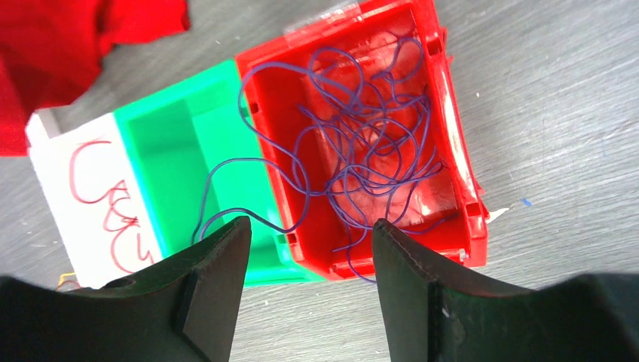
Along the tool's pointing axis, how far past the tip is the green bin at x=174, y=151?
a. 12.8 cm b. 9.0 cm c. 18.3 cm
a.
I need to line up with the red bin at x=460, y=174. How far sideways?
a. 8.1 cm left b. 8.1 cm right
b.
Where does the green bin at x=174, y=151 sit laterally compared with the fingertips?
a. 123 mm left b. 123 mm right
a.
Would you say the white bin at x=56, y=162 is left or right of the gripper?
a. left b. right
a.
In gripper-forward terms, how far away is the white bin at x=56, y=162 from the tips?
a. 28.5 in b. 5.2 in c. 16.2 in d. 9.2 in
b.
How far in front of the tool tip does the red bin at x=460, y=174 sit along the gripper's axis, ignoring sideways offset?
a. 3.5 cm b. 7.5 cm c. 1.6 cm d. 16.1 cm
a.
